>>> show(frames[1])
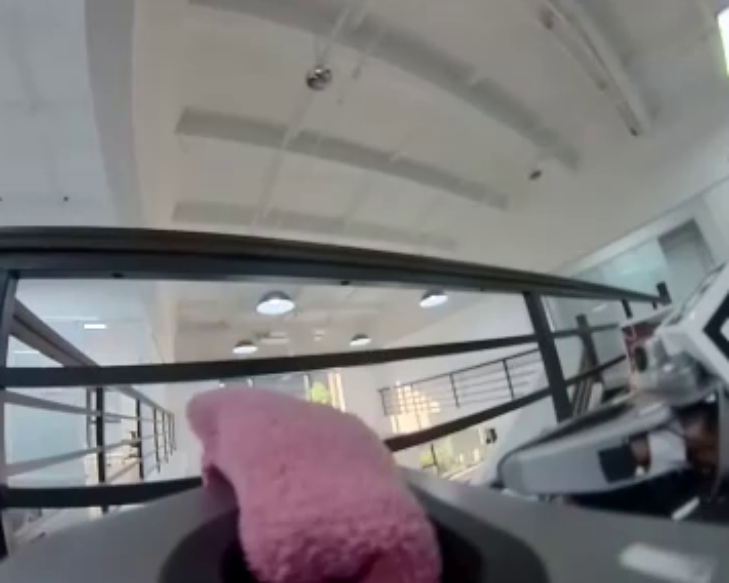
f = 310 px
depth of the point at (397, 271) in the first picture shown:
75.8 cm.
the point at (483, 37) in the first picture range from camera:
266.8 cm.
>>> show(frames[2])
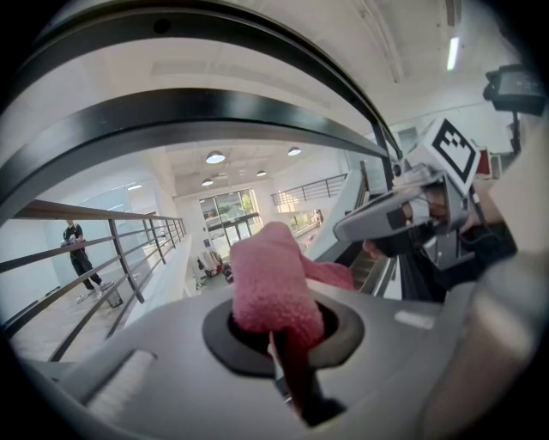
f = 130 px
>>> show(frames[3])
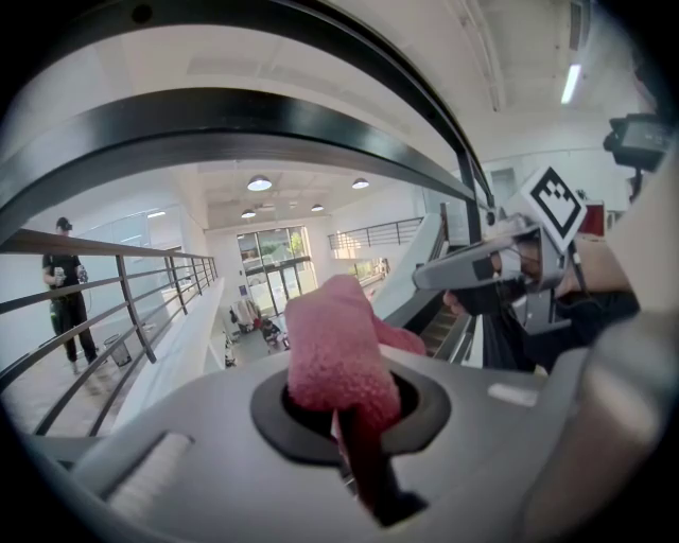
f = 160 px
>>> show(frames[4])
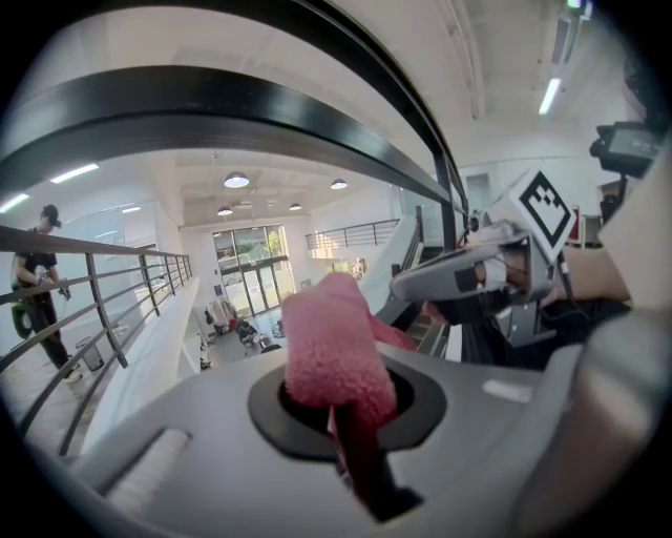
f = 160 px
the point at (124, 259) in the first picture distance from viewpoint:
44.5 cm.
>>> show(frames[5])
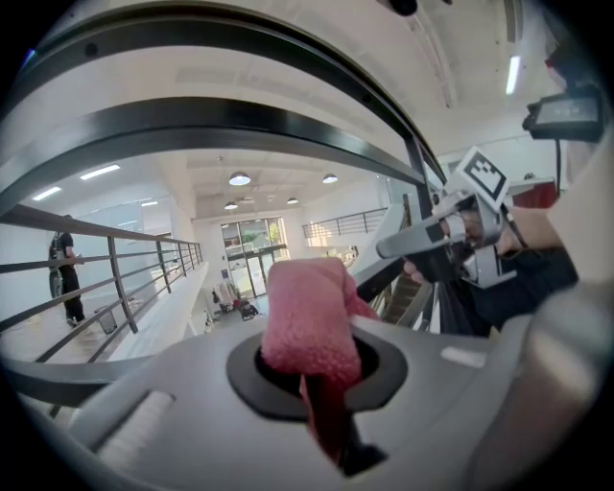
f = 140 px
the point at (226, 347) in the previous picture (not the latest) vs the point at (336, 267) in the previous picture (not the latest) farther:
The point at (336, 267) in the previous picture (not the latest).
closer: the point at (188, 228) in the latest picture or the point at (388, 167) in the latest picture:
The point at (388, 167) in the latest picture.
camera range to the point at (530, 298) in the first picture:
108.5 cm.
